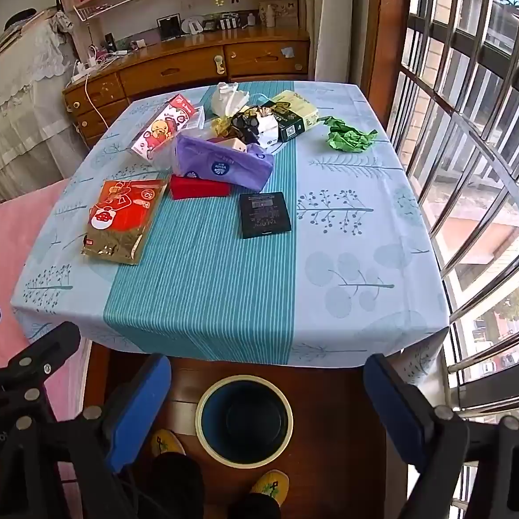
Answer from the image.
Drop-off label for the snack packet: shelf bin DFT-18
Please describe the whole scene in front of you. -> A table with a pale blue patterned cloth stands in a room, with packages and crumpled bags gathered toward its far side. A wooden dresser is behind it, a pink-covered surface is on the left, and a barred window is on the right. Two dark gripper arms with blue pads reach in from the bottom corners, above a bin on a wooden floor.
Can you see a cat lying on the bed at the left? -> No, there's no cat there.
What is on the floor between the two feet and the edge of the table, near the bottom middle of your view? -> It is a round bin with a dark inside and a pale rim.
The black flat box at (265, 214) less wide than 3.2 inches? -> Yes.
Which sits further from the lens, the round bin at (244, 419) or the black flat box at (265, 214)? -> The round bin.
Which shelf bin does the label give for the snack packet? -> The label gives shelf bin DFT-18 for the snack packet.
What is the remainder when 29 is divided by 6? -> The remainder is 5.
